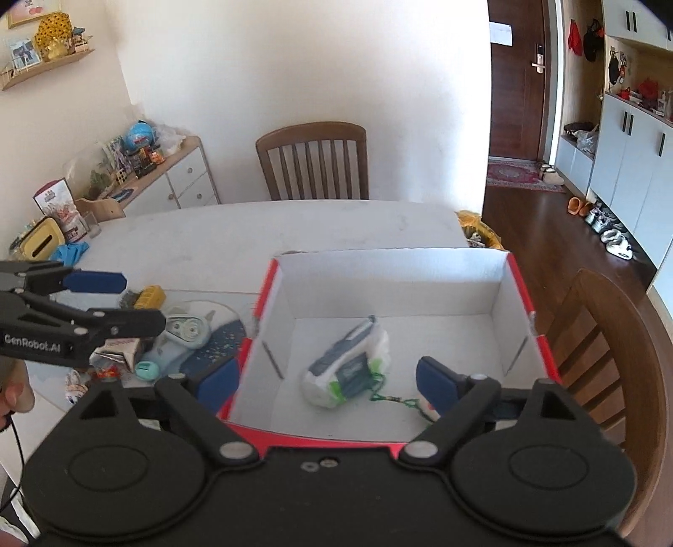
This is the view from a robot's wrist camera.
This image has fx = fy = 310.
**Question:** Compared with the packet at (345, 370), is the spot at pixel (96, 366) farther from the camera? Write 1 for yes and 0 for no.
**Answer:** 1

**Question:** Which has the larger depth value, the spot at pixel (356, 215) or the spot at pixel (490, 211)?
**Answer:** The spot at pixel (490, 211)

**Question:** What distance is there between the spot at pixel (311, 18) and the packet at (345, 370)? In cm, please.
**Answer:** 124.5 cm

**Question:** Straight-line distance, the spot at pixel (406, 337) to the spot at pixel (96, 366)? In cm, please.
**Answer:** 50.4 cm

